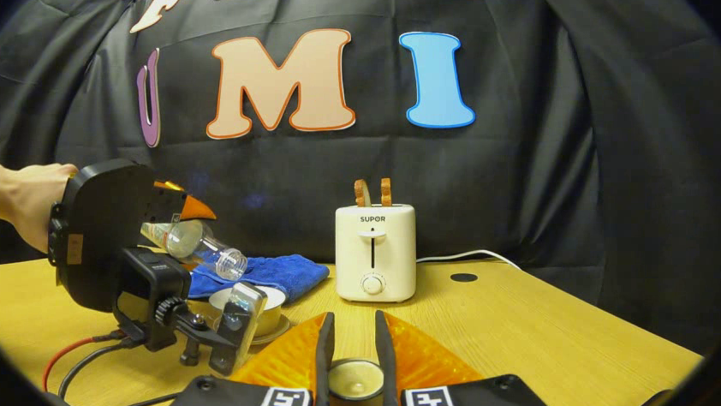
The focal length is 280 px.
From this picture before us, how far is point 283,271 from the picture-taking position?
0.459 metres

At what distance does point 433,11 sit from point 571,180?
0.645 meters

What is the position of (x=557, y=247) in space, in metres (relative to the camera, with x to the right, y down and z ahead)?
(0.516, 0.135, 0.574)

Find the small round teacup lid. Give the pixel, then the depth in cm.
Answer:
(355, 379), 9.9 cm

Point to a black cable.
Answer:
(84, 361)

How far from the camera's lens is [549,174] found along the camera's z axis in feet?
1.829

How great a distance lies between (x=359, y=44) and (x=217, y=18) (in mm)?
496

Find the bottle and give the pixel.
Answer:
[199,244]

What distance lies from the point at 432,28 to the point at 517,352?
0.808m

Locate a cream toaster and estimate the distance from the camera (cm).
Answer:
[372,254], 40.2 cm

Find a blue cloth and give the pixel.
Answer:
(276, 271)

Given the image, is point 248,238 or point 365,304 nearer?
point 365,304

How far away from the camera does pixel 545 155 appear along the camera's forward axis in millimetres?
558

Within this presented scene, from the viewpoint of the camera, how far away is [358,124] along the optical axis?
61.4 centimetres

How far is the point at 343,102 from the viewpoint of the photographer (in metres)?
0.607

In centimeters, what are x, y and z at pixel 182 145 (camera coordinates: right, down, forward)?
(-48.9, -17.7, 62.1)

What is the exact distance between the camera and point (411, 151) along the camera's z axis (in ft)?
2.016

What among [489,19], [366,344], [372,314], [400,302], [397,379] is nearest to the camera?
[397,379]

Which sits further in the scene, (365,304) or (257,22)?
(257,22)

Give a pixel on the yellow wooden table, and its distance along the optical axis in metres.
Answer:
(537,343), 0.221 metres

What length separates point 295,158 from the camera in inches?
24.63

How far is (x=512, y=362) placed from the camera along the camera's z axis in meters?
0.199

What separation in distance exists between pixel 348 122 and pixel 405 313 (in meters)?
0.475
